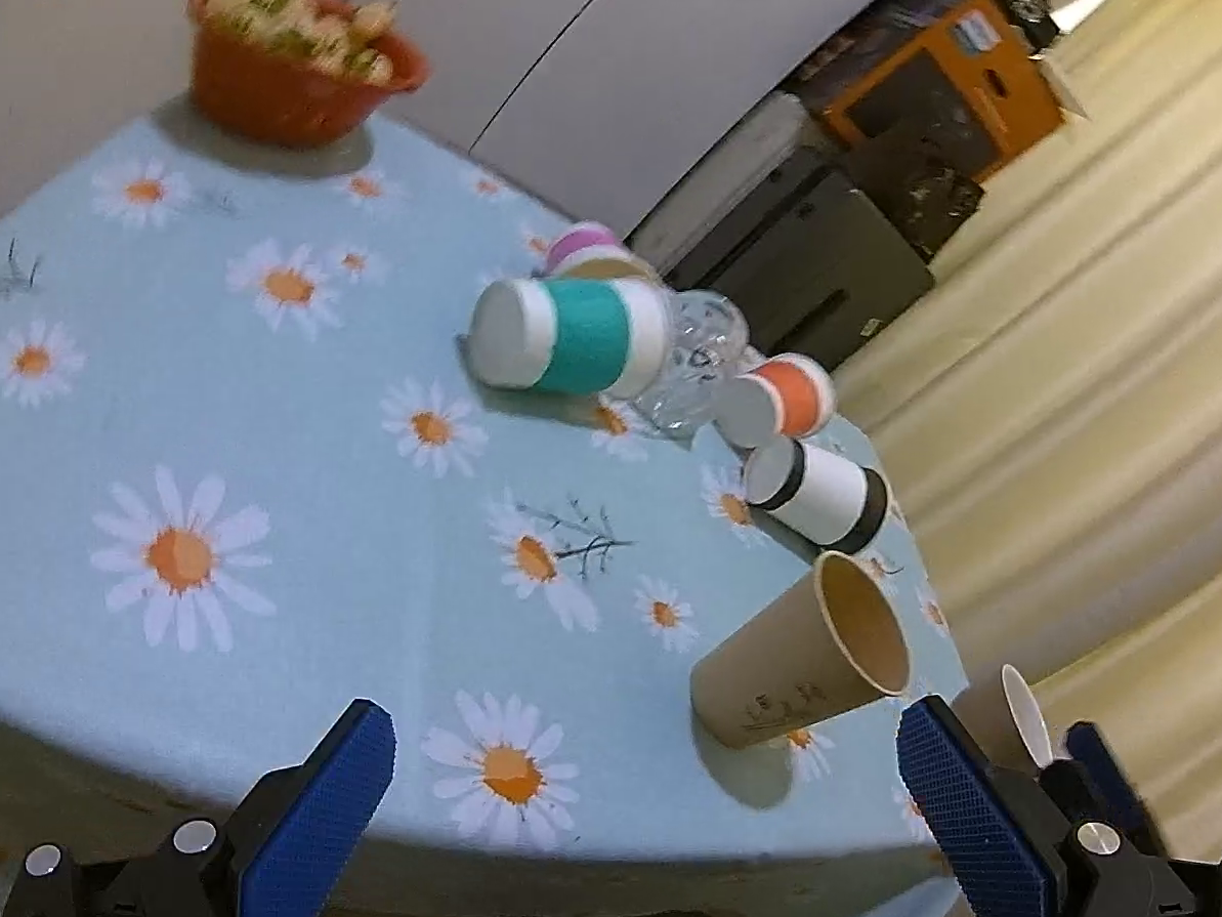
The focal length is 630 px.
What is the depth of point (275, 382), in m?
0.22
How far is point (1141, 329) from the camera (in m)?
0.89
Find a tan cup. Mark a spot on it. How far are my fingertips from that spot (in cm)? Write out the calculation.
Where the fingertips would meet: pixel (649, 694), depth ~ 13.1 cm
Tan cup: pixel (827, 647), depth ~ 23.7 cm
Forward = object depth - fingertip depth = 23.7 - 13.1 = 10.6 cm
Right of the fingertips ~ 6.9 cm
Down from the fingertips ~ 1.1 cm
Total distance = sqrt(forward**2 + right**2 + down**2) = sqrt(10.6**2 + 6.9**2 + 1.1**2) = 12.7 cm
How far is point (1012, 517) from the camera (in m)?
1.04
